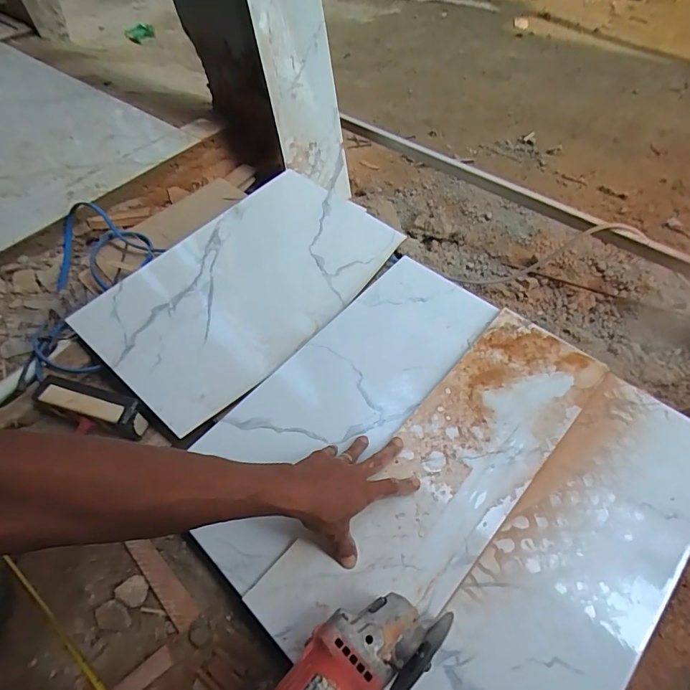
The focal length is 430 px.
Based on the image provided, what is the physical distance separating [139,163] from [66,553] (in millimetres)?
777

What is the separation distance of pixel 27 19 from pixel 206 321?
1.467 metres

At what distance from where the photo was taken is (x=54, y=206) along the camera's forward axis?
0.862 meters

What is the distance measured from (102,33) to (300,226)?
69.82 inches

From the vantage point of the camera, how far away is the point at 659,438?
52.1cm

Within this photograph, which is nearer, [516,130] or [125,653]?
[125,653]

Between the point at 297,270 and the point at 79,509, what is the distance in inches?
20.62

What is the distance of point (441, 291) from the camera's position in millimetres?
676

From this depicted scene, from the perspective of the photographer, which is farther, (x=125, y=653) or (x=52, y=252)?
(x=52, y=252)

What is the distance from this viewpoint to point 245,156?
3.367 ft

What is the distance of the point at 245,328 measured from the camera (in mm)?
670

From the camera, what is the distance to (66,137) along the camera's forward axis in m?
0.995

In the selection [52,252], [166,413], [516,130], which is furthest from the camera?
[516,130]

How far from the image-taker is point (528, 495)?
491 millimetres

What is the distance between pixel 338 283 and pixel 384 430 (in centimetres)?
28.4

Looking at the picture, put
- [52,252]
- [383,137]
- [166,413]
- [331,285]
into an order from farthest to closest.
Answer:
[383,137], [52,252], [331,285], [166,413]

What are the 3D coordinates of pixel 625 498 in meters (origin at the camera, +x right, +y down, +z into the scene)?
(0.316, 0.173, 0.486)

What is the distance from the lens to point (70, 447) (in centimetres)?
27.9

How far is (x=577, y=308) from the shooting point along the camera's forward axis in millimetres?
810

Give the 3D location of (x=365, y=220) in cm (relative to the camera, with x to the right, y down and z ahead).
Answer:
(3.9, -23.5, 81.5)

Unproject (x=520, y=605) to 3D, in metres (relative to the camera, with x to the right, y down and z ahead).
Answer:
(0.179, 0.265, 0.440)

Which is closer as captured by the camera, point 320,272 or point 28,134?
point 320,272

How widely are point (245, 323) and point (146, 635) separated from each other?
412mm
